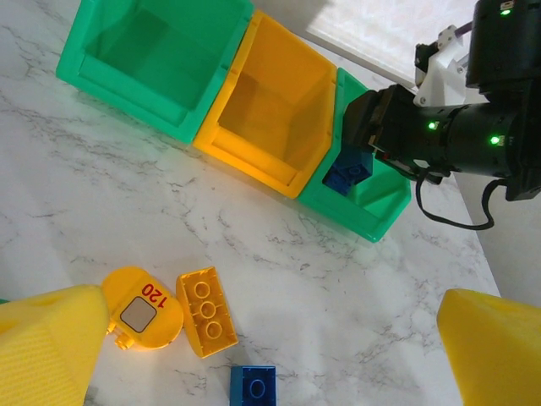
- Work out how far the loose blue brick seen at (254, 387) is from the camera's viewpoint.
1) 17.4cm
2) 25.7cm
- 2
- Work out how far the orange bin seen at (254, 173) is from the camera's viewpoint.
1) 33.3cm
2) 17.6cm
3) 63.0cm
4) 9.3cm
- 1
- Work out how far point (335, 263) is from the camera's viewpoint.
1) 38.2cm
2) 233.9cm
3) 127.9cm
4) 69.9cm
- 1
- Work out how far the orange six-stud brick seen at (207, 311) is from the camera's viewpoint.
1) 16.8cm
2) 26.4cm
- 2
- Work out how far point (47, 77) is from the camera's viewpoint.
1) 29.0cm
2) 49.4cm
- 1
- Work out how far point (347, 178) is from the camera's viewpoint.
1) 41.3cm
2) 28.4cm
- 1
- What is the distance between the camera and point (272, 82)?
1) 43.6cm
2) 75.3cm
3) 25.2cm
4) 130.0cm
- 1
